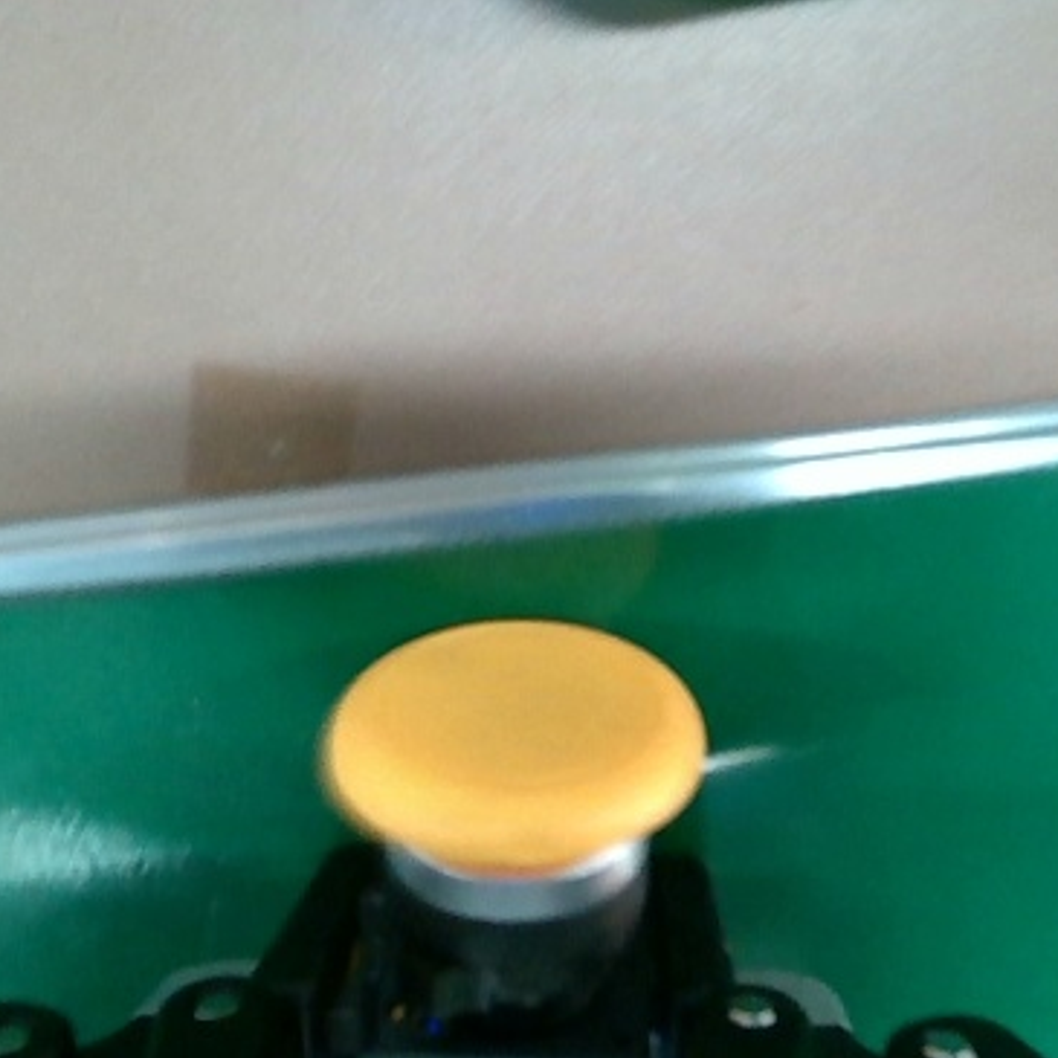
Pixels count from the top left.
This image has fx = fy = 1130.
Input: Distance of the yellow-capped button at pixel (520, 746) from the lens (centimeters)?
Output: 12.5
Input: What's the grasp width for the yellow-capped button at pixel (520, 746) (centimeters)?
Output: 4.3
